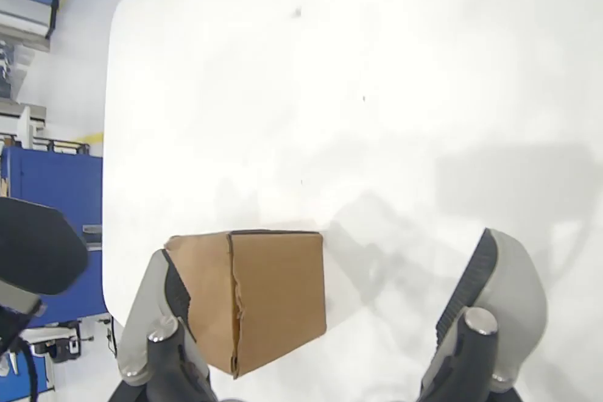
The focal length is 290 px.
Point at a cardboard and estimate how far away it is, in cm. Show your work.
Pixel: (256, 287)
Endpoints: (242, 230), (254, 368)
Apparent size = √((254 − 242)² + (368 − 230)²) = 139 px
Physical size ≈ 7.9 cm
Distance from the camera = focal length × physical size / apparent size = 290 × 7.9 / 139 = 16.5 cm
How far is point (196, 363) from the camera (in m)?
0.080
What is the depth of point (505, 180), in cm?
14.8
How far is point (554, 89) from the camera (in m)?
0.134
